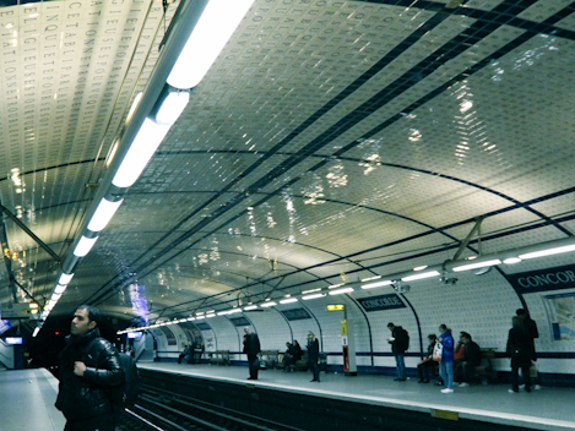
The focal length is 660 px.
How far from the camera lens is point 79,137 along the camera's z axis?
7133 millimetres

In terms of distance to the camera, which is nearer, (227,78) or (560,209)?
(227,78)

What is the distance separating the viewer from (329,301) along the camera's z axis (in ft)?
74.9

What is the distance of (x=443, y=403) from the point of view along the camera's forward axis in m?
12.6

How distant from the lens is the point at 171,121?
4.56 meters

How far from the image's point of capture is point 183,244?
1622 centimetres

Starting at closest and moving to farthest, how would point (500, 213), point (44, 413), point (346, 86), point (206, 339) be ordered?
point (346, 86), point (500, 213), point (44, 413), point (206, 339)

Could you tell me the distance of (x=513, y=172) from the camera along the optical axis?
9462 mm

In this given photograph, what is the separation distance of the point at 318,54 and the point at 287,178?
4326 millimetres

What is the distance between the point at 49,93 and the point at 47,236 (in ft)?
23.0

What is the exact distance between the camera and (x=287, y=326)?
28158 mm

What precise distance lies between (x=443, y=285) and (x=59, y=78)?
13.4 meters

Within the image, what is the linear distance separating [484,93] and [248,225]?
7724 millimetres

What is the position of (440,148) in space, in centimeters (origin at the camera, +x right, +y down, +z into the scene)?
(202, -88, 876)

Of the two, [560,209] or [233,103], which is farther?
[560,209]

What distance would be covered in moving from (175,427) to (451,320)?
781cm

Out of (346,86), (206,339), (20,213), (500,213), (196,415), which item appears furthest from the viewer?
(206,339)

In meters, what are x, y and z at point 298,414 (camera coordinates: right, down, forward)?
(0.28, 5.13, 16.84)

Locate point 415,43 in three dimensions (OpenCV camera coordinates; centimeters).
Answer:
(114, -154, 592)

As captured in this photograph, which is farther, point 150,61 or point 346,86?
point 346,86

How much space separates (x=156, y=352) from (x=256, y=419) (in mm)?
40751

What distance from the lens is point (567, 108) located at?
286 inches

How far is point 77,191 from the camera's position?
9.29 m
